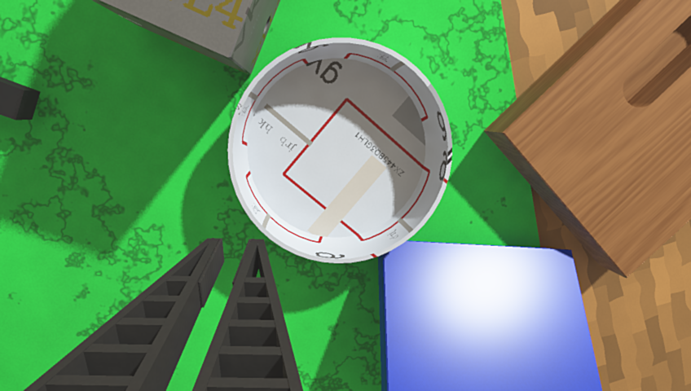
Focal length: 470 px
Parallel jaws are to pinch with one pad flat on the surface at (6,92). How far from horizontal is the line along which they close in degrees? 90 deg
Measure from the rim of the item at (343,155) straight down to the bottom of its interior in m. 0.020 m
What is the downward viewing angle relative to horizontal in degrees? 78 deg
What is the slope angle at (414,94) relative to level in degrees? 73 deg
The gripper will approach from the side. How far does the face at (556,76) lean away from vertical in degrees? 1 deg
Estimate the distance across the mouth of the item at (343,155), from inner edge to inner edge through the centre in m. 0.084 m
